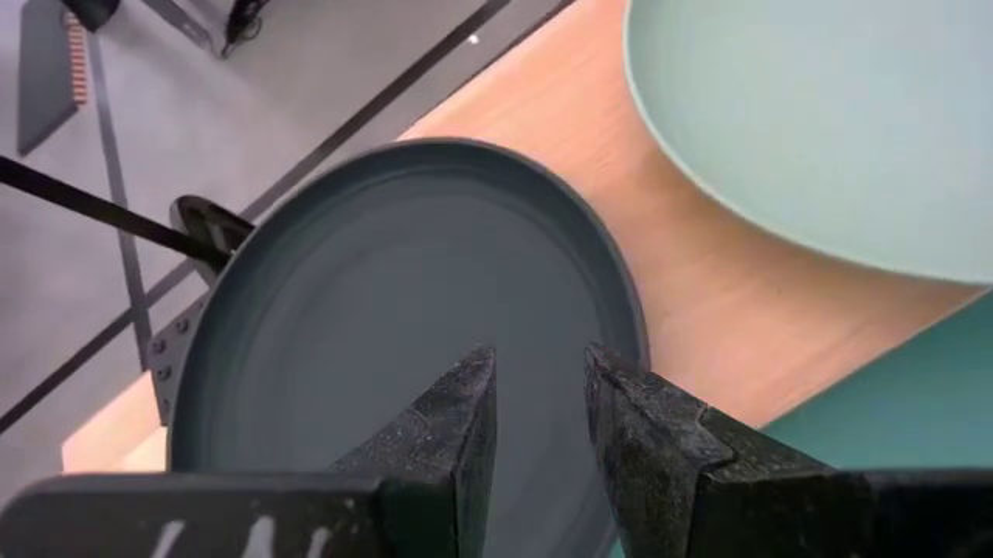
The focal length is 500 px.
To center the pale green plate at (815, 99) on the tool axis, the gripper moves 10.7 centimetres to the right and 5.6 centimetres up.
For the fingers to line up with the dark plate at (436, 254), the hand should shift 3.9 centimetres to the left.
Measured along the approach axis, the fingertips are short of the dark plate at (436, 254) by 12.0 centimetres.
Looking through the camera, the pale green plate at (815, 99) is about 18.6 centimetres away.
